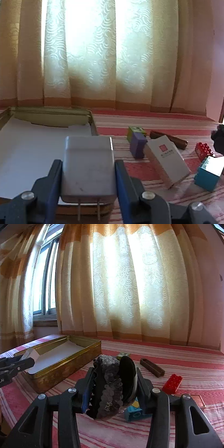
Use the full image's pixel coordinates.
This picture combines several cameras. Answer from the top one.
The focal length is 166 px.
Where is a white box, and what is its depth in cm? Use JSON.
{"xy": [168, 160], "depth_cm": 21.6}
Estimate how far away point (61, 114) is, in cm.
38.5
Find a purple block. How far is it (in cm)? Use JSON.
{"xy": [138, 144], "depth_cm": 28.2}
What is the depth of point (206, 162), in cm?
22.3
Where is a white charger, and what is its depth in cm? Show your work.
Location: (89, 167)
Edge pixels: (63, 171), (114, 171)
Apparent size = 114 - 63 = 51 px
Actual size ≈ 3.4 cm
Depth = focal length · actual size / apparent size = 166 · 3.4 / 51 = 11.1 cm
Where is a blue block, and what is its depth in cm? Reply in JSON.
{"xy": [208, 175], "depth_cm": 19.6}
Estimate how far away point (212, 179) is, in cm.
19.0
